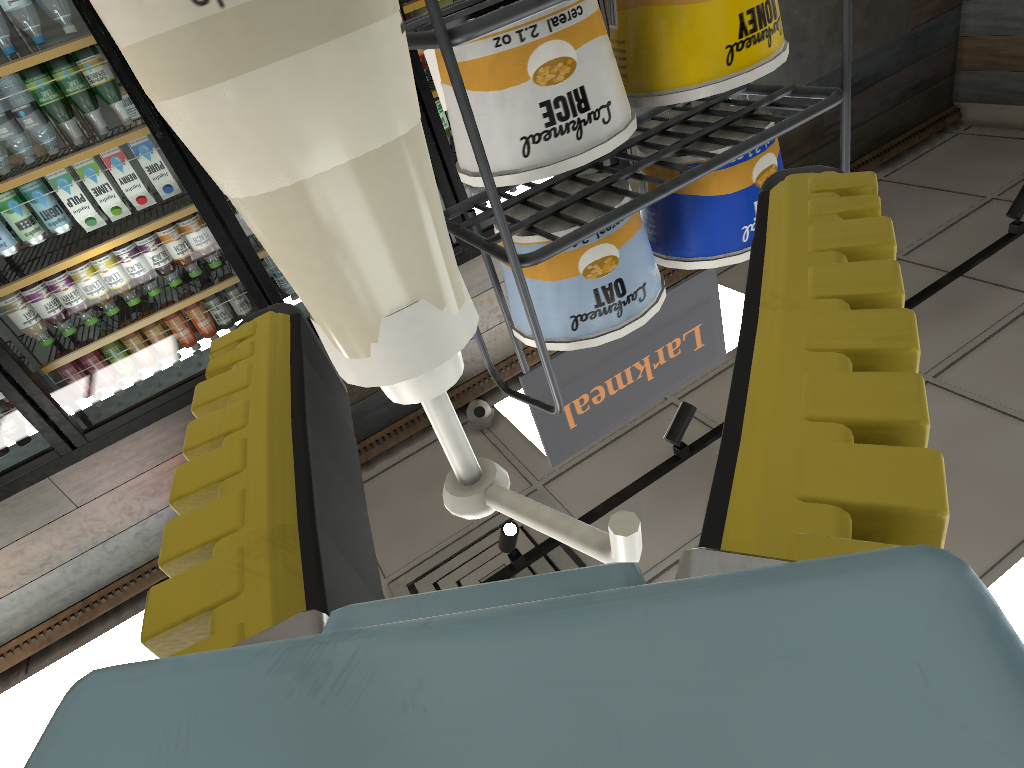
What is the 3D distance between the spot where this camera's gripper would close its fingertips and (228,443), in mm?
67

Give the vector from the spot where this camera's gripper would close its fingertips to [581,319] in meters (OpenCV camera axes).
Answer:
(0.041, -0.024, 0.272)

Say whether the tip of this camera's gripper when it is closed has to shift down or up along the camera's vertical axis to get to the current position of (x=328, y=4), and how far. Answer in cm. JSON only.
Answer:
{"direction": "up", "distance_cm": 7.3}

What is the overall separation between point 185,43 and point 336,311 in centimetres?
7.9

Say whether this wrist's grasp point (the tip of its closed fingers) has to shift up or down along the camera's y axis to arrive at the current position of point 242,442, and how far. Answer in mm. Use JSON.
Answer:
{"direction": "down", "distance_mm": 27}

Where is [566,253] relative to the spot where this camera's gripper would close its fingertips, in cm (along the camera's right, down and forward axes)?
(2.9, -6.2, 25.1)

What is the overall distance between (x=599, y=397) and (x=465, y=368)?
221.3 centimetres

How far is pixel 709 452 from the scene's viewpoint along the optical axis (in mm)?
2216

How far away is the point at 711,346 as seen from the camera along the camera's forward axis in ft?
2.07

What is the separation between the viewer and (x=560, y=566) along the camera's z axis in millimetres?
1991

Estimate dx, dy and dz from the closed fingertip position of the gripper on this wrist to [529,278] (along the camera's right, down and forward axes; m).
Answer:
(0.007, -0.049, 0.269)

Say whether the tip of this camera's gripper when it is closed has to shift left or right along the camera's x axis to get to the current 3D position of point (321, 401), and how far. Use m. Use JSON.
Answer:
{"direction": "left", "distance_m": 0.040}

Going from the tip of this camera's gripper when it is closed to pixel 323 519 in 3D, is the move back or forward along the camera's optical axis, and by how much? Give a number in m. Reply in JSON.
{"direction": "back", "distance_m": 0.048}

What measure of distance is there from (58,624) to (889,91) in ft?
14.54

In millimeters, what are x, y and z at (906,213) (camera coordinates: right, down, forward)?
(1872, -809, 3056)

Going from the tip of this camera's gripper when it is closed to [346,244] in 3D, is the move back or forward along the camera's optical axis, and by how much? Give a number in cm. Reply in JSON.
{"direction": "forward", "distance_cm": 4.7}

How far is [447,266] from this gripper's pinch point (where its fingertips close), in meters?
0.08

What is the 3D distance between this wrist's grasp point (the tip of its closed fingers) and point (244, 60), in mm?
89

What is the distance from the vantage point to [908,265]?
8.953 feet

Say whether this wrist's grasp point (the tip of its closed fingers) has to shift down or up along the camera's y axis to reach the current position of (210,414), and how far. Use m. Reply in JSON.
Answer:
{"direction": "down", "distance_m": 0.023}
